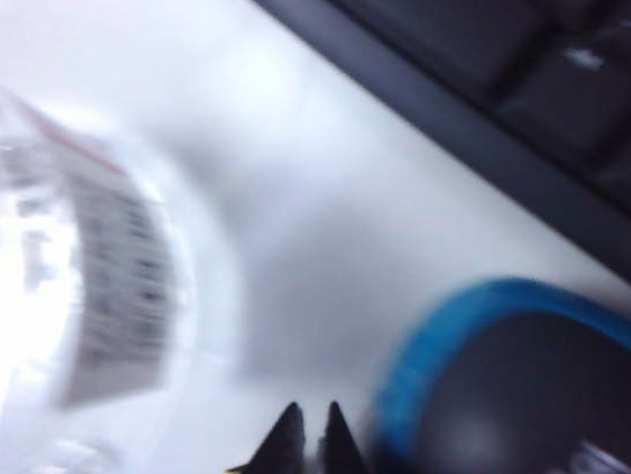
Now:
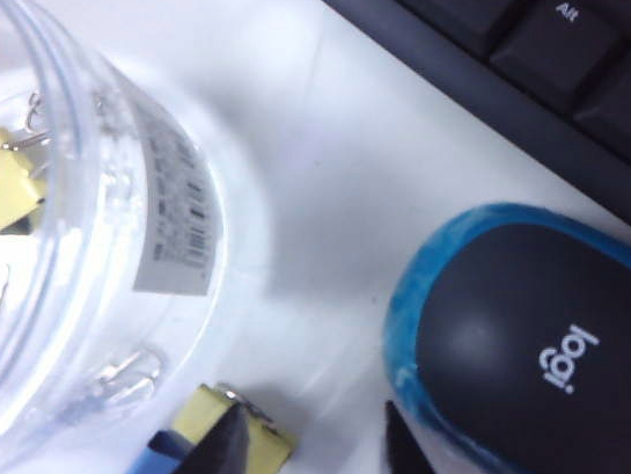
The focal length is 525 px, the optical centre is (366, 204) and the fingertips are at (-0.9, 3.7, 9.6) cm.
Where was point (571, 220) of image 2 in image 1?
[587, 302]
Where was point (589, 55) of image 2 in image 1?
[609, 107]
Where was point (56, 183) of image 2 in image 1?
out of view
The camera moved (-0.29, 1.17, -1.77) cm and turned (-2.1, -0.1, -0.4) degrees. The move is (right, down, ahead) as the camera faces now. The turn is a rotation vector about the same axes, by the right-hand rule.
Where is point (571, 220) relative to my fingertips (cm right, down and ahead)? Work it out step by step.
Same point in image 1: (587, 302)
Lens distortion: small
Without the rotation = (587, 302) rotated by (2.1, 0.1, 0.4) degrees = (586, 284)
Parallax in y = 284 - 220 = 64 px
Pixels from centre = 284 - 204 = 80 px
Depth = (focal length * move down - pixels from centre * move ahead) / parallax = (525 * 1.17 - 80 * (-1.77)) / 64 = (614.25 - (-141.6)) / 64 = 755.85 / 64 = 11.8 cm
Right of the camera = (x - centre x) * depth / focal length = (571 - 366) * 11.8 / 525 = 4.6 cm
Down from the camera = (y - centre y) * depth / focal length = (220 - 204) * 11.8 / 525 = 0.4 cm
From the fingertips = (right, down, depth) - fingertips = (4.6, 0.4, 11.8) - (-0.9, 3.7, 9.6) = (5.5, -3.3, 2.2) cm
If I closed now, would that point be between the fingertips? no
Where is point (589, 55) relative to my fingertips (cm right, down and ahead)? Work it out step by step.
Same point in image 1: (609, 107)
Lens distortion: small
Without the rotation = (609, 107) rotated by (2.1, 0.1, 0.4) degrees = (613, 89)
Parallax in y = 89 - 55 = 34 px
Pixels from centre = 89 - 204 = -115 px
Depth = (focal length * move down - pixels from centre * move ahead) / parallax = (525 * 1.17 - (-115) * (-1.77)) / 34 = (614.25 - 203.55) / 34 = 410.7 / 34 = 12.1 cm
Right of the camera = (x - centre x) * depth / focal length = (589 - 366) * 12.1 / 525 = 5.1 cm
Down from the camera = (y - centre y) * depth / focal length = (55 - 204) * 12.1 / 525 = -3.4 cm
From the fingertips = (right, down, depth) - fingertips = (5.1, -3.4, 12.1) - (-0.9, 3.7, 9.6) = (6.0, -7.1, 2.5) cm
If I closed now, would that point be between the fingertips? no
